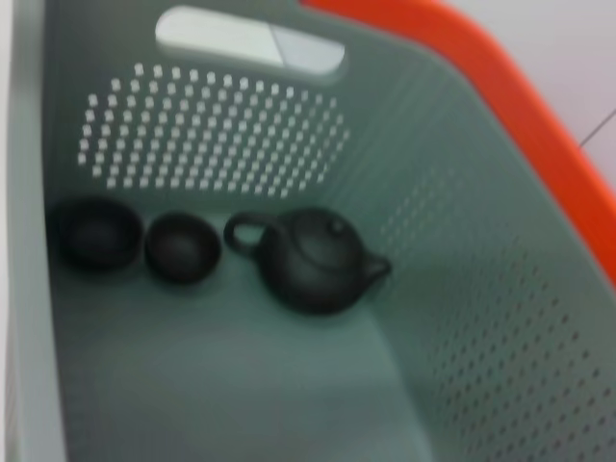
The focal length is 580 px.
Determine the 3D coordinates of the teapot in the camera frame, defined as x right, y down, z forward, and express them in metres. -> (0.000, 0.017, 0.379)
